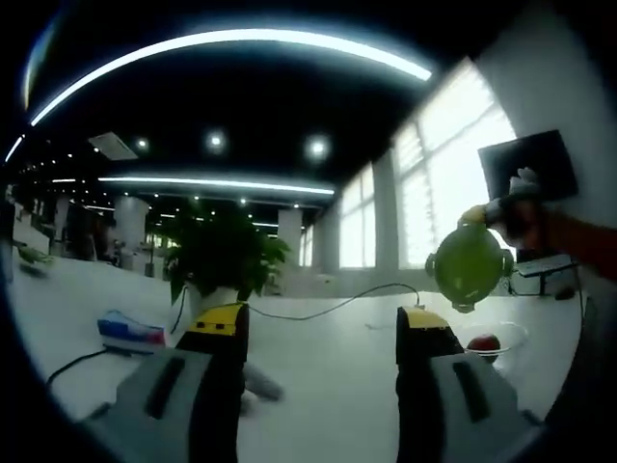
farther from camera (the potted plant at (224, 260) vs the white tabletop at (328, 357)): potted plant
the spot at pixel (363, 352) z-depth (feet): 1.2
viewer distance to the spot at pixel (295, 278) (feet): 5.6
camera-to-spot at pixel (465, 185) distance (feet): 4.7
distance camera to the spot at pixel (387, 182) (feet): 9.0
